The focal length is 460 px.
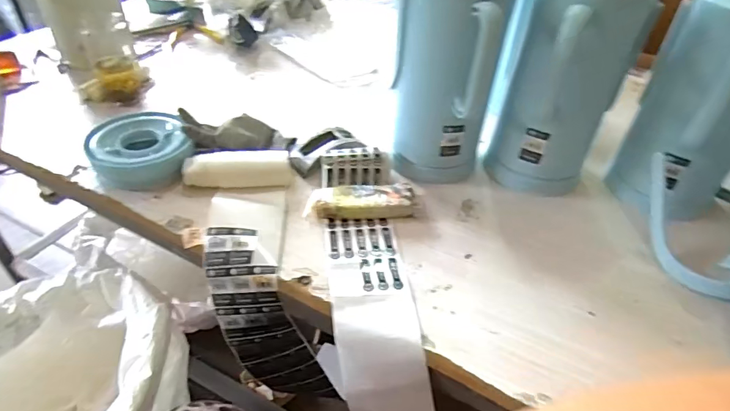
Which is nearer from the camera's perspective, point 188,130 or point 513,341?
point 513,341

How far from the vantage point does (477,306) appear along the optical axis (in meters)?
0.565

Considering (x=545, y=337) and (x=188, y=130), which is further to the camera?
(x=188, y=130)

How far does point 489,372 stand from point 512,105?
1.246 feet

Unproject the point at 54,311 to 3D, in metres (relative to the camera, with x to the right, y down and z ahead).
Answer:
(-0.451, 0.153, 0.663)

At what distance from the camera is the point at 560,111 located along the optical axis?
63.2 cm

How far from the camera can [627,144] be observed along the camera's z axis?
716 millimetres

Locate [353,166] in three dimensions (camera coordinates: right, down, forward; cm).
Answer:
(-1.7, -6.0, 69.8)

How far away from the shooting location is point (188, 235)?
24.45 inches

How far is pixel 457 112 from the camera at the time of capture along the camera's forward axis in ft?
2.080

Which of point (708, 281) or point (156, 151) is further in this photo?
point (156, 151)

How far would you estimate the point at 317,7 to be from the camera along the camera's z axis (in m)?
1.207

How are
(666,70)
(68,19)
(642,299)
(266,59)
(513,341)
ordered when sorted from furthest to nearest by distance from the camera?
(266,59)
(68,19)
(666,70)
(642,299)
(513,341)

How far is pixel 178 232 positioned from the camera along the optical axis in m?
0.625

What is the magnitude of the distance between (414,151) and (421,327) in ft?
0.931

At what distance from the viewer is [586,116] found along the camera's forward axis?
64.7 centimetres

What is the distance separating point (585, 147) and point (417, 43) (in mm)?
296

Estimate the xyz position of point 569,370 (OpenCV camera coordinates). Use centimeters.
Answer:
(22.2, 18.0, 49.7)

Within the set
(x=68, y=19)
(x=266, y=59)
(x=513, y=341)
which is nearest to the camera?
(x=513, y=341)

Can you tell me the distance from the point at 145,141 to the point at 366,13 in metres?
0.658

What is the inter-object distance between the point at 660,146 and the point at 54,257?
1.438 metres

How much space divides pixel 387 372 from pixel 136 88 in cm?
69.7

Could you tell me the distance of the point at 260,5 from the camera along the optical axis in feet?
3.681
